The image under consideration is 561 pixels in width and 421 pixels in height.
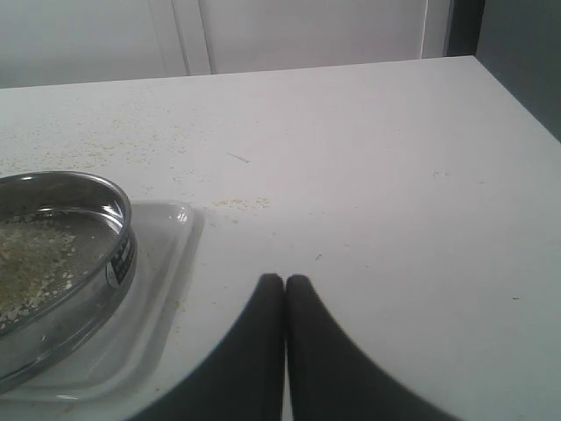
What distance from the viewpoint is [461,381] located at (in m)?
0.261

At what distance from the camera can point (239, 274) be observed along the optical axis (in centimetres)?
34.5

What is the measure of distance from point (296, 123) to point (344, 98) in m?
0.094

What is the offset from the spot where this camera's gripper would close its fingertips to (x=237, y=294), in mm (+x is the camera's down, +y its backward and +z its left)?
(44, -209, 33)

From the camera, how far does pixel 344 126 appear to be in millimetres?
532

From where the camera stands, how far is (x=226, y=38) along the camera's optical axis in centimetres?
82.7

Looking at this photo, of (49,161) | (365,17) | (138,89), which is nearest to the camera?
(49,161)

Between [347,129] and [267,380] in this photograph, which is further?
[347,129]

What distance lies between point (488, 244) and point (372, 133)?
205 millimetres

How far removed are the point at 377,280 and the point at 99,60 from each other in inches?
29.38

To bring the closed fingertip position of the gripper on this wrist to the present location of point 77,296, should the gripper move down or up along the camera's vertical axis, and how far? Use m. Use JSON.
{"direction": "down", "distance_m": 0.031}

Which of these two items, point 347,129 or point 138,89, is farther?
point 138,89

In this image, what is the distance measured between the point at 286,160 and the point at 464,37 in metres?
0.563

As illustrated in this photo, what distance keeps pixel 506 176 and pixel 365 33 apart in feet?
1.609

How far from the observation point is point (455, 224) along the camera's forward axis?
37.2 cm

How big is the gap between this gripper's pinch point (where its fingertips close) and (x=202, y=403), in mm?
59

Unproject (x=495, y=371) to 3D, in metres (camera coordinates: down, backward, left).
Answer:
(0.108, -0.264, -0.131)

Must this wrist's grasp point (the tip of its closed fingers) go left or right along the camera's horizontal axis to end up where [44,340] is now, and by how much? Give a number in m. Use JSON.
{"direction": "left", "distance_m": 0.139}

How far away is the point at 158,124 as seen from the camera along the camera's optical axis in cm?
57.9

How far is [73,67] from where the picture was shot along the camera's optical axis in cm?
85.9

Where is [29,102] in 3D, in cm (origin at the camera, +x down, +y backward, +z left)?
(-14.1, -67.9, 38.9)

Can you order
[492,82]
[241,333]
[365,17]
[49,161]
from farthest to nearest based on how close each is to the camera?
[365,17], [492,82], [49,161], [241,333]

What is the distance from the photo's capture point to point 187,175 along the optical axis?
46.9 centimetres

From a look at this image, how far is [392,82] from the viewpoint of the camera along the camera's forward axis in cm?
62.7

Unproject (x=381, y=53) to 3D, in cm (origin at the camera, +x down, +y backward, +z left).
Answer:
(-26.8, -84.1, -19.8)

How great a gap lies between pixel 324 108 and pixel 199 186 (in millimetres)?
219

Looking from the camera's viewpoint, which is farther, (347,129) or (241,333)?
(347,129)
